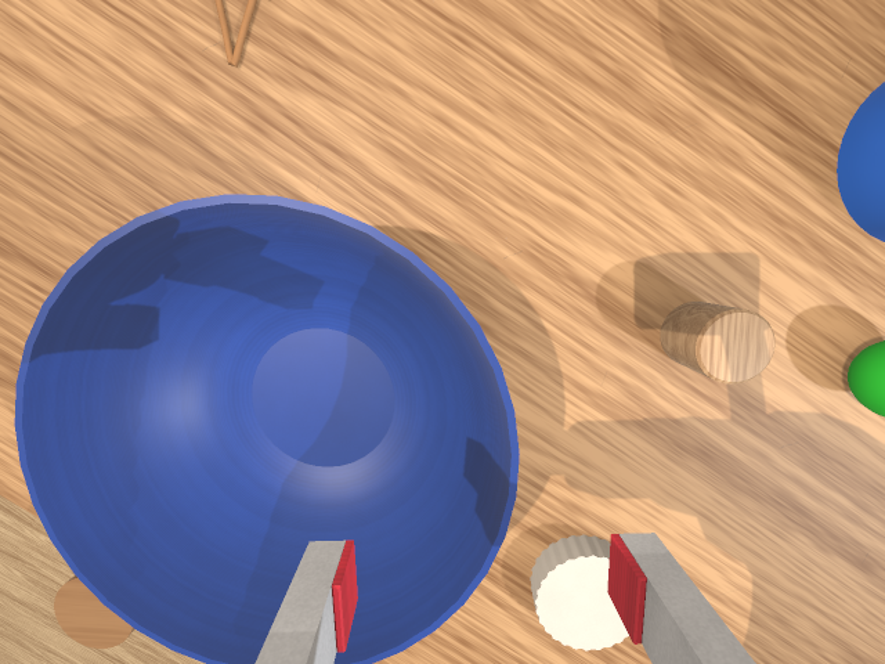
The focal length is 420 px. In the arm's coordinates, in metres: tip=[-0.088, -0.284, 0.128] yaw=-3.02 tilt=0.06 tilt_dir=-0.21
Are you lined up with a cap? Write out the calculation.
Cap: at (577, 594)
Where the gripper would land: (474, 435)
Error right in the picture ≈ 0.057 m
Error up in the picture ≈ -0.101 m
Picture right, in the arm's axes = (cos(yaw), sin(yaw)) = (cos(-3.02), sin(-3.02)) = (-0.993, -0.121)
Picture up, in the arm's axes = (-sin(yaw), cos(yaw)) = (0.121, -0.993)
Move = error right * picture right + error up * picture up = 0.057 * (-0.993, -0.121) + (-0.101) * (0.121, -0.993) = (-0.069, 0.093) m
New position = tip + move = (-0.088, -0.284) + (-0.069, 0.093) = (-0.157, -0.191) m
Distance to move = sqrt((-0.069)^2 + 0.093^2) = 0.116 m
Lined up (within 0.02 m)? 0.116 >= 0.02, so no
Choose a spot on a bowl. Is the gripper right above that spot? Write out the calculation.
Bowl: at (264, 425)
Where the gripper would land: (474, 435)
Error right in the picture ≈ -0.117 m
Error up in the picture ≈ -0.009 m (measured in the arm's xy plane; from this camera angle, the point appears above the landing spot)
Picture right, in the arm's axes = (cos(yaw), sin(yaw)) = (cos(-3.02), sin(-3.02)) = (-0.993, -0.121)
Picture up, in the arm's axes = (-sin(yaw), cos(yaw)) = (0.121, -0.993)
Move = error right * picture right + error up * picture up = -0.117 * (-0.993, -0.121) + (-0.009) * (0.121, -0.993) = (0.115, 0.023) m
New position = tip + move = (-0.088, -0.284) + (0.115, 0.023) = (0.027, -0.261) m
Distance to move = sqrt(0.115^2 + 0.023^2) = 0.117 m
Lined up (within 0.02 m)? 0.117 >= 0.02, so no
